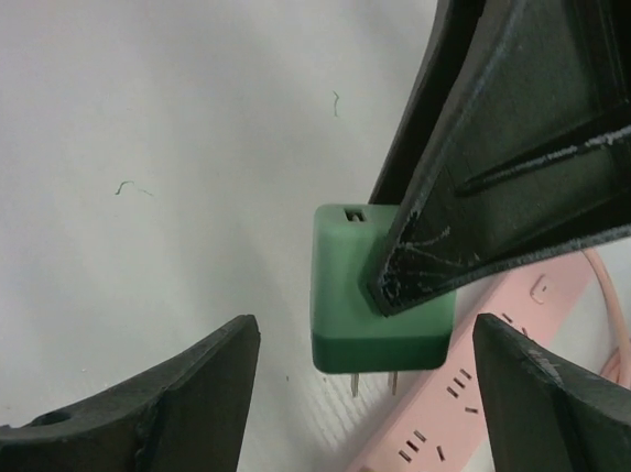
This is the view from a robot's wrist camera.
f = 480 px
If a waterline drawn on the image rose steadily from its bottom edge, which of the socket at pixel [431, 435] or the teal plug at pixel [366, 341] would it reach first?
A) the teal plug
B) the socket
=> B)
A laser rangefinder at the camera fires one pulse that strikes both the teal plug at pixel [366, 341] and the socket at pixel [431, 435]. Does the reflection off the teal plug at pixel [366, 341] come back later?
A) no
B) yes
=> A)
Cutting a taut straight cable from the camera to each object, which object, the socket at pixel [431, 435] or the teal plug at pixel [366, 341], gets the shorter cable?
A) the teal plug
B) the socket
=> A)
